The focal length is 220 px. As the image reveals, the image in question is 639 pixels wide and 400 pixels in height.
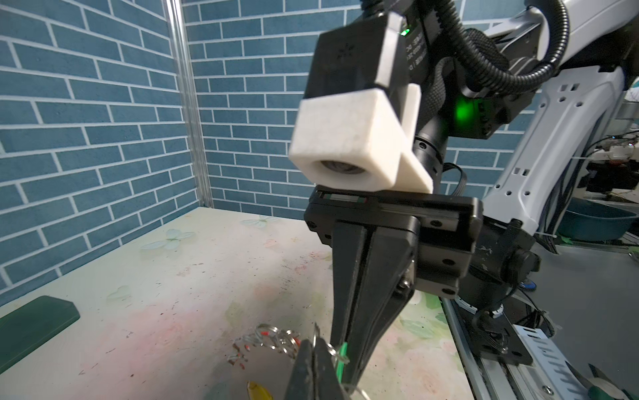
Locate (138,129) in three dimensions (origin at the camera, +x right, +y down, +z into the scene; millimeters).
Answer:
(-447, -217, 583)

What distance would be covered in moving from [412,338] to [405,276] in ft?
0.884

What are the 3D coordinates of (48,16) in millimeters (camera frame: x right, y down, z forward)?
(-472, -343, 408)

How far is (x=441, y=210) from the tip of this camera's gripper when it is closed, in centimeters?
9.0

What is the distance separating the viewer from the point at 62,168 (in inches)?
17.54

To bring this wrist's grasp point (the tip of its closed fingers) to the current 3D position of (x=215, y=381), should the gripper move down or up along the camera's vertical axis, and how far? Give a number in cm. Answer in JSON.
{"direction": "down", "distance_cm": 13.4}

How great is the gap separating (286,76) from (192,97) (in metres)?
0.317

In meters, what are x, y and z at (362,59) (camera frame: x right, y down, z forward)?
(0.017, -0.049, 0.074)

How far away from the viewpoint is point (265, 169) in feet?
2.442

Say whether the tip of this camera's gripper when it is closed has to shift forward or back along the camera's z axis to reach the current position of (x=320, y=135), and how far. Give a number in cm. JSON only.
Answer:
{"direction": "back", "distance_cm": 2.0}

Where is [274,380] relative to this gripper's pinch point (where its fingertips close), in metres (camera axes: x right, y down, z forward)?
(-0.044, 0.134, 0.180)

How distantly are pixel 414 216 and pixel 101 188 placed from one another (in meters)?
0.670

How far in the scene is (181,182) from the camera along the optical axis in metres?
0.740

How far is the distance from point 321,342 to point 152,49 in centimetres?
80.9

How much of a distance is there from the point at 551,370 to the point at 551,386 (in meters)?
0.027

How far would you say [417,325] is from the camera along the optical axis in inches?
13.86

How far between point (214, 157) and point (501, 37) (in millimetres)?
775

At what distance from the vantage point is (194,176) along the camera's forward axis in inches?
31.19

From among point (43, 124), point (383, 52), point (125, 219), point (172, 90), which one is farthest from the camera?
point (172, 90)

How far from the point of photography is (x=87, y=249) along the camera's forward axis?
503 mm

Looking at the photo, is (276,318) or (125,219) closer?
(276,318)

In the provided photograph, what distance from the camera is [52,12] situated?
1.351 feet

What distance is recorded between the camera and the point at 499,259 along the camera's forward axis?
0.961ft

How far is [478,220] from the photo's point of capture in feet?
0.357

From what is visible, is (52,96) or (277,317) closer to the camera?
(277,317)

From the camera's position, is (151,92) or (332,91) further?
(151,92)

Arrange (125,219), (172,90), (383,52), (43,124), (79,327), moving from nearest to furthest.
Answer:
(383,52)
(79,327)
(43,124)
(125,219)
(172,90)
